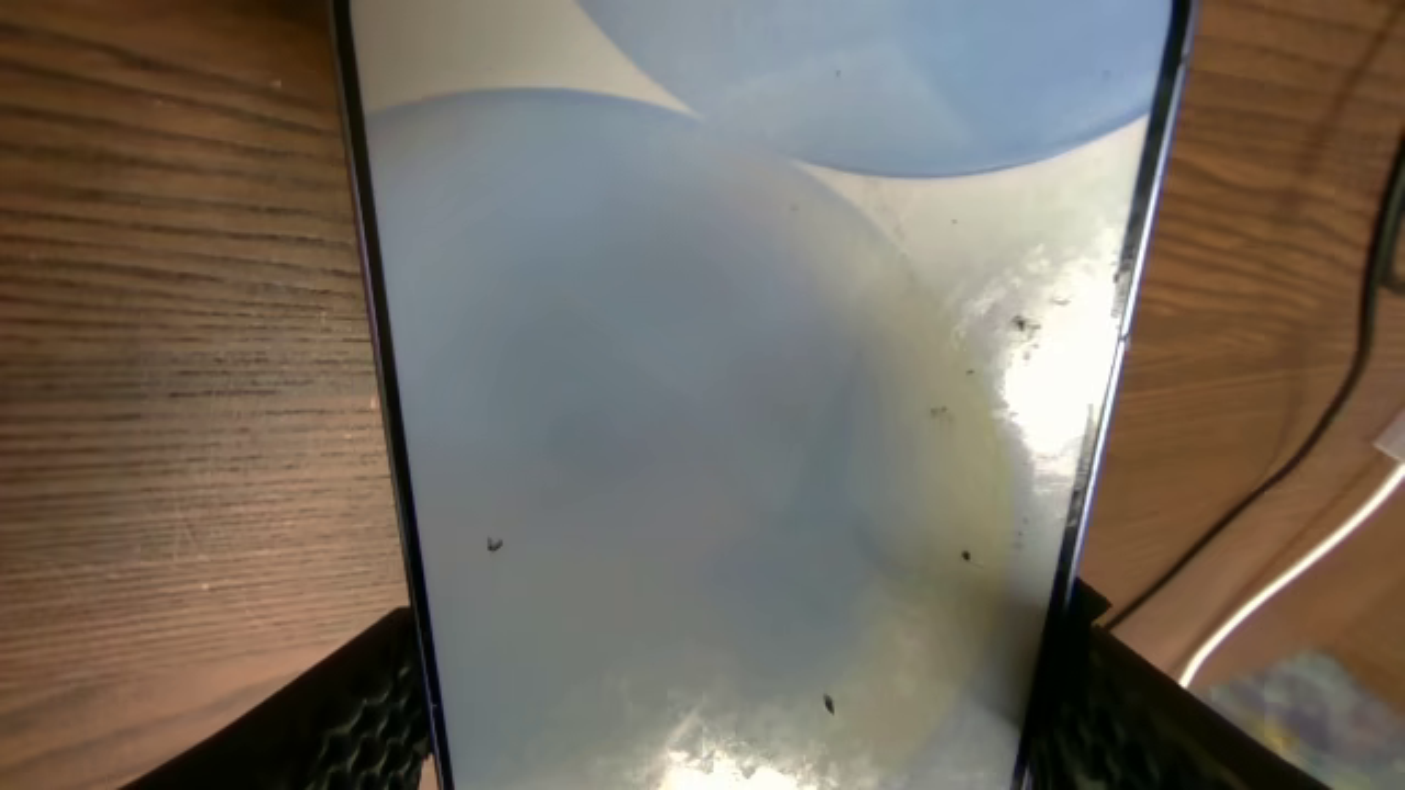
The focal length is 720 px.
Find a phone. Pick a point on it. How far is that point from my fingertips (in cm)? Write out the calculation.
Where the fingertips would meet: pixel (697, 649), depth ≈ 9.5 cm
Phone: pixel (758, 220), depth ≈ 6.4 cm
Forward = object depth − fingertip depth = 6.4 − 9.5 = -3.1 cm
Right of the fingertips ≈ 0.6 cm
Down from the fingertips ≈ -5.0 cm
Distance = √(forward² + right² + down²) = √((-3.1)² + 0.6² + (-5.0)²) = 5.9 cm
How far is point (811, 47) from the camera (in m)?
0.060
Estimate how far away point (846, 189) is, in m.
0.064
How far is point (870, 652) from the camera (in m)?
0.080
